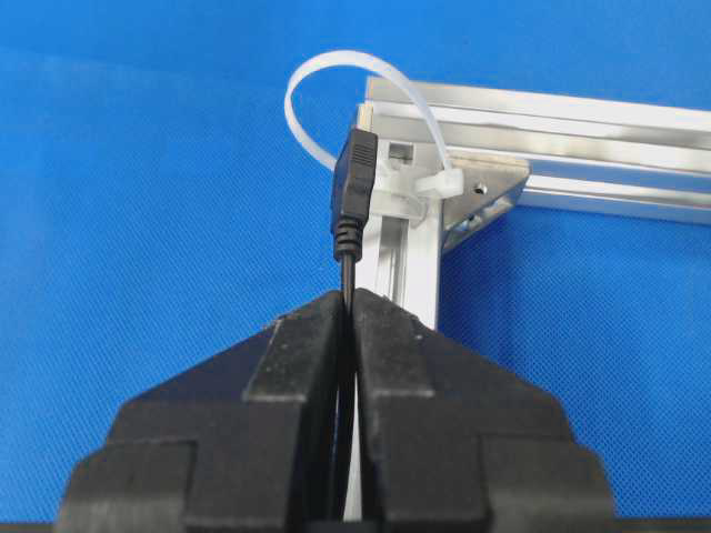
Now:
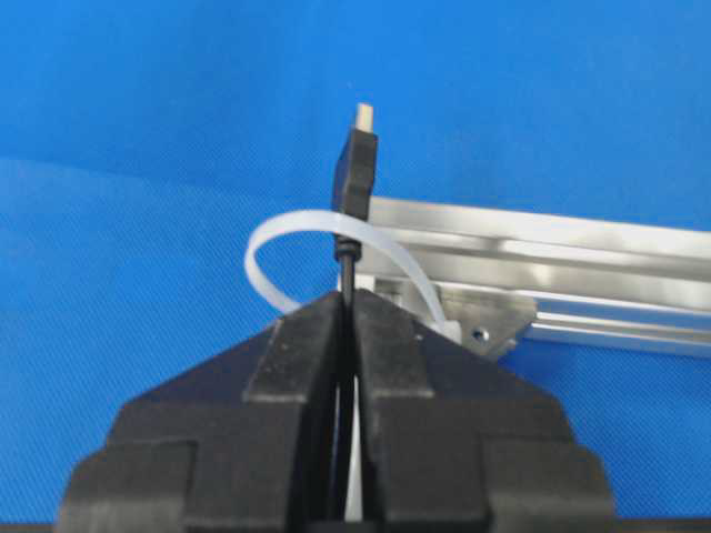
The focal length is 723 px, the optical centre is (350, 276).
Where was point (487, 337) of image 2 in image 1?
[486, 191]
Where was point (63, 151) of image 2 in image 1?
[114, 50]
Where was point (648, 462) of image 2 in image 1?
[626, 308]
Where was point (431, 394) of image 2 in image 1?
on the gripper
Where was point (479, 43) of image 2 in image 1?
out of view
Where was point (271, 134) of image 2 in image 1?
[298, 38]
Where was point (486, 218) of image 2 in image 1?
[487, 95]
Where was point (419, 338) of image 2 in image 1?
on the gripper
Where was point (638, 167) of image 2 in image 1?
[626, 68]
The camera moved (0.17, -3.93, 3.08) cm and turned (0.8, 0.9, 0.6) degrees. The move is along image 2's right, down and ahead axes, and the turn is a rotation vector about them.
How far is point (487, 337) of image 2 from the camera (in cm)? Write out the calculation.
Match in image 1: (486, 191)
Lens distortion: small
With the camera's turn undone = (486, 191) rotated by (-0.8, -0.9, -0.6) degrees = (473, 200)
Disparity in y = 200 - 337 = -137 px
Pixels from centre = 200 - 276 = -76 px
Depth = (focal length * move down - pixels from centre * move ahead) / disparity = (723 * (-3.93) - (-76) * 3.08) / (-137) = (-2841.39 - (-234.08)) / (-137) = -2607.31 / (-137) = 19.0 cm
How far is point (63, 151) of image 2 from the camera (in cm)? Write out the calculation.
Match in image 1: (114, 50)
Lens distortion: small
With the camera's turn undone = (114, 50) rotated by (-0.8, -0.9, -0.6) degrees = (100, 62)
Disparity in y = 62 - 151 = -89 px
Pixels from centre = 62 - 276 = -214 px
Depth = (focal length * move down - pixels from centre * move ahead) / disparity = (723 * (-3.93) - (-214) * 3.08) / (-89) = (-2841.39 - (-659.12)) / (-89) = -2182.27 / (-89) = 24.5 cm
